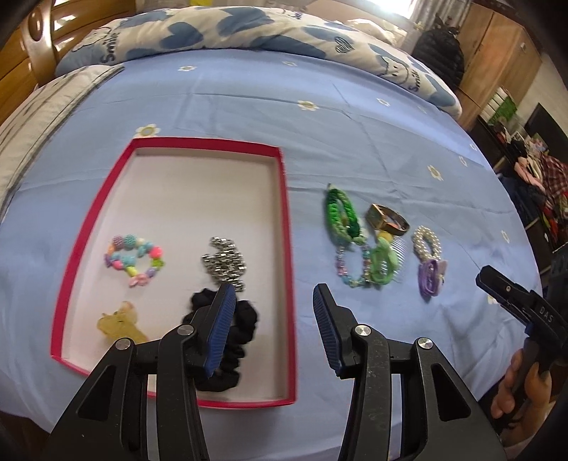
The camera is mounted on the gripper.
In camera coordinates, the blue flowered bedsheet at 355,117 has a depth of 0.421 m.
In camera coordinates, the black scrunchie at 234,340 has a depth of 0.148 m.
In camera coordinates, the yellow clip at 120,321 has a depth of 0.127 m.
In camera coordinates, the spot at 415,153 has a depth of 0.412 m.
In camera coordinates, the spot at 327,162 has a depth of 0.316 m.
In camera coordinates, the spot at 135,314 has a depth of 0.153 m.
